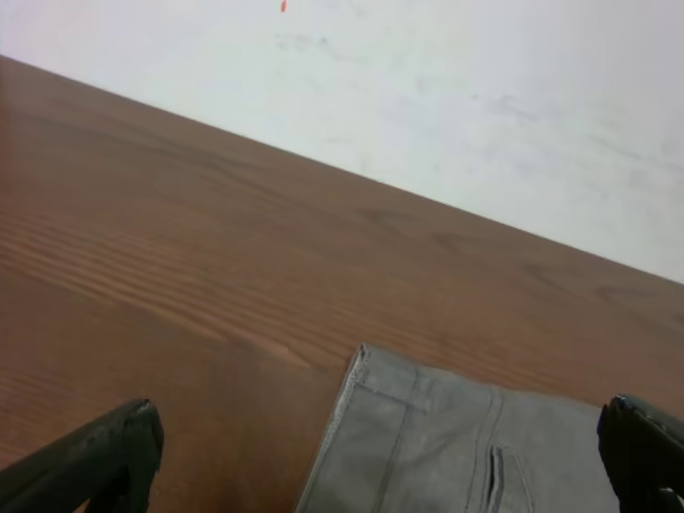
Question: Along the camera's optical axis, how much farther is the surface at (144, 193) than the surface at (217, 408)? Answer in cm. Digits only.
Answer: 16.8

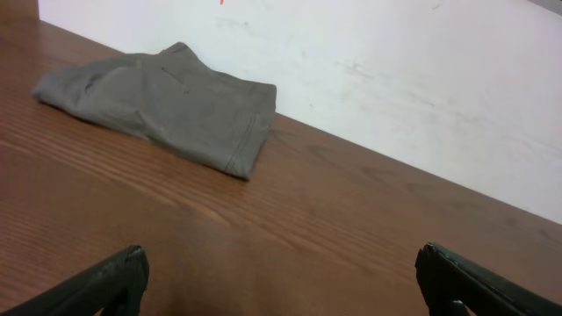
Question: Along the camera's optical axis, how much farther is the surface at (448, 107) than the surface at (336, 197)? Answer in cm. Digits only.
Answer: 12.7

